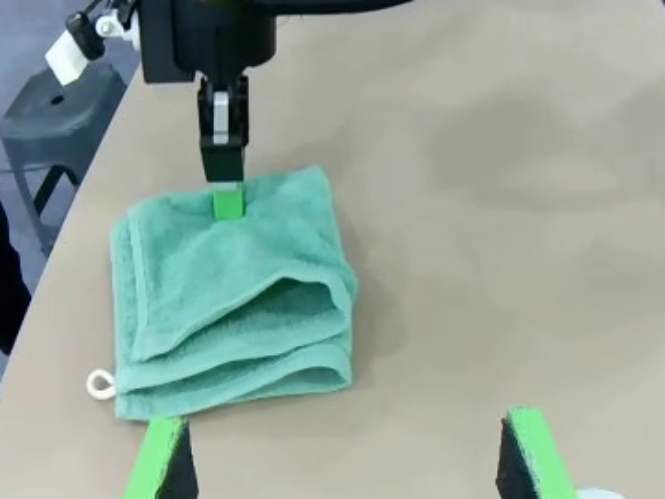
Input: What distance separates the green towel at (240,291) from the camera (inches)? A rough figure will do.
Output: approx. 18 in
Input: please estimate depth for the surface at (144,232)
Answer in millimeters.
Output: approx. 496 mm
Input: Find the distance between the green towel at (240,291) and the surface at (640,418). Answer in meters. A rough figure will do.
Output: approx. 0.28 m
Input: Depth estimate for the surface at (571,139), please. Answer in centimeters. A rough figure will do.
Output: approx. 56 cm
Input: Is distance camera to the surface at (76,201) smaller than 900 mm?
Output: yes
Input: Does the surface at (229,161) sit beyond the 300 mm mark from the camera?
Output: yes
